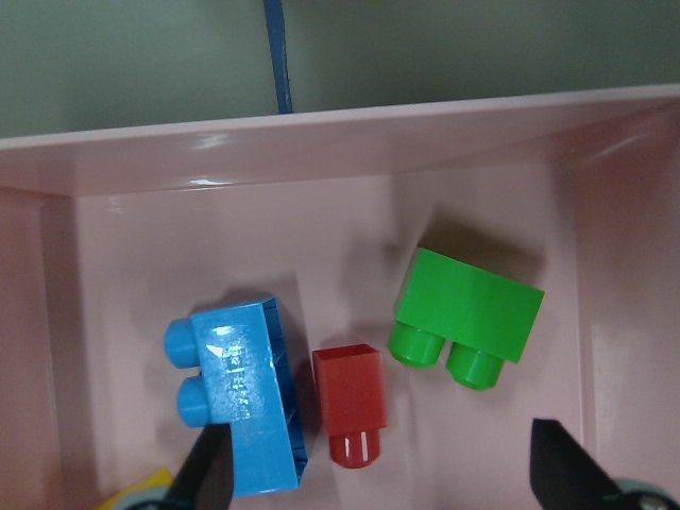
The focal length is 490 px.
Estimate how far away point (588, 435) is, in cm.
26.8
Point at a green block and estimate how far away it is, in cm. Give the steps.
Position in the image: (466, 317)
Endpoints: (398, 300), (524, 346)
Size in the image = sqrt((524 - 398)**2 + (346 - 300)**2) = 134 px
Real size ~ 6.4 cm
Depth = focal length * real size / size in the image = 490 * 6.4 / 134 = 23.4 cm
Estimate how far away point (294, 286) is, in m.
0.277
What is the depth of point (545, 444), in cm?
13.4
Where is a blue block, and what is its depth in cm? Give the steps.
Position in the image: (247, 400)
Endpoints: (179, 414), (295, 390)
Size in the image = sqrt((295 - 179)**2 + (414 - 390)**2) = 118 px
Real size ~ 6.0 cm
Depth = focal length * real size / size in the image = 490 * 6.0 / 118 = 24.9 cm
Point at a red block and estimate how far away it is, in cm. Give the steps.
Position in the image: (351, 402)
Endpoints: (321, 411), (385, 402)
Size in the image = sqrt((385 - 321)**2 + (411 - 402)**2) = 65 px
Real size ~ 3.2 cm
Depth = focal length * real size / size in the image = 490 * 3.2 / 65 = 24.1 cm
